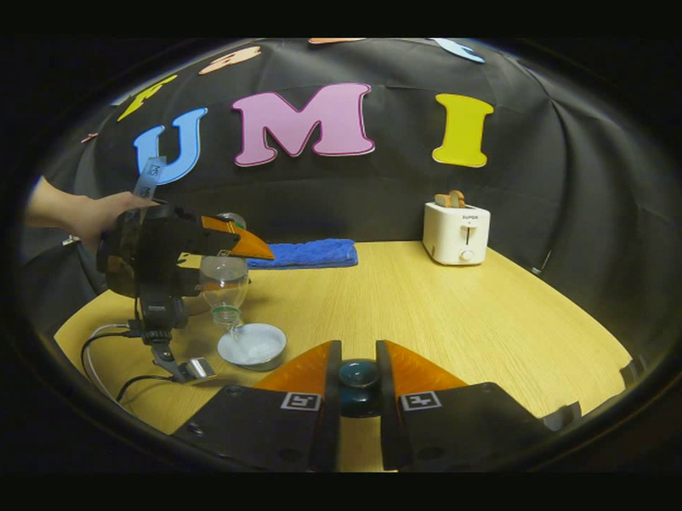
Of point 372,426 and point 207,334, the one sitting further away is point 207,334.
A straight line from point 325,174 to point 207,334 would be 536 mm long.
In this image, the depth of point 376,389 is roughly 93 mm.
